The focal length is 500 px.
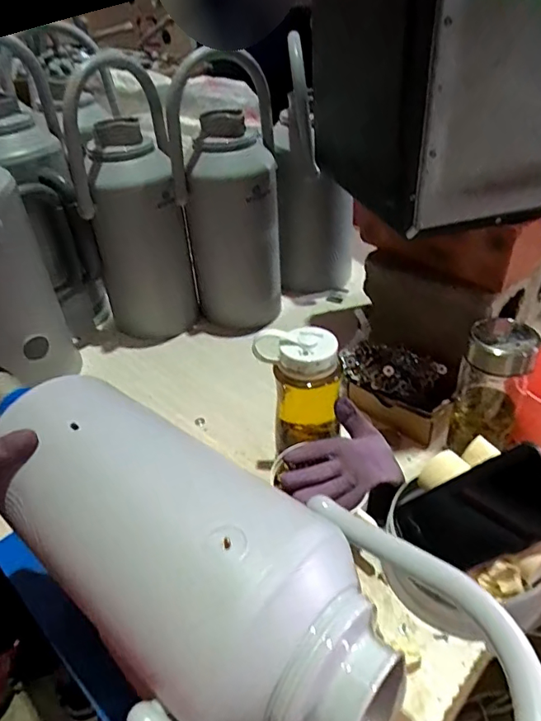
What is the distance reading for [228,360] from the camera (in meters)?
0.85

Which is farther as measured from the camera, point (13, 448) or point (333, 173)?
point (333, 173)

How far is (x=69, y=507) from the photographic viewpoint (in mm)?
389

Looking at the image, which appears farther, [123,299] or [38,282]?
[123,299]

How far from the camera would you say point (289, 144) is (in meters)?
0.81

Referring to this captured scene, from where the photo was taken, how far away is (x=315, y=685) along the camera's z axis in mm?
277

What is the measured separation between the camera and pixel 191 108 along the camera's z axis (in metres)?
0.96

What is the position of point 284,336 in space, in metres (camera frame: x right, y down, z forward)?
(0.017, -0.028, 0.570)

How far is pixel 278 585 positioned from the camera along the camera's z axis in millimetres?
285

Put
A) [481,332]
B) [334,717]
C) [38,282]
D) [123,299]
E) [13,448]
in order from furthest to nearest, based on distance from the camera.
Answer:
[123,299] → [38,282] → [481,332] → [13,448] → [334,717]

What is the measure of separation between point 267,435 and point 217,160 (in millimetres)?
397

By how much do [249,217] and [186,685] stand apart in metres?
0.67

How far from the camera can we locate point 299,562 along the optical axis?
0.30 metres

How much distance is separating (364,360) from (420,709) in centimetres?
39.8

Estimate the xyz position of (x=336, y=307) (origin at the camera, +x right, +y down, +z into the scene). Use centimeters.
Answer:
(12.6, -10.1, 94.2)

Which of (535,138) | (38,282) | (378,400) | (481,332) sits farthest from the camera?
(38,282)

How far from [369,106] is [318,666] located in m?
0.77

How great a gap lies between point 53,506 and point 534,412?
0.50 meters

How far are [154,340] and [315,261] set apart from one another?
0.36m

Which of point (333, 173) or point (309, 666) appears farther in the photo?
point (333, 173)

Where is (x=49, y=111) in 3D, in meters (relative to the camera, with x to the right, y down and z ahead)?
(-0.406, -0.456, 0.910)

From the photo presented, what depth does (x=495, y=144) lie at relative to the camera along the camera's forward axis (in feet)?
1.60

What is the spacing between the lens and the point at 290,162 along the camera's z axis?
32.75 inches
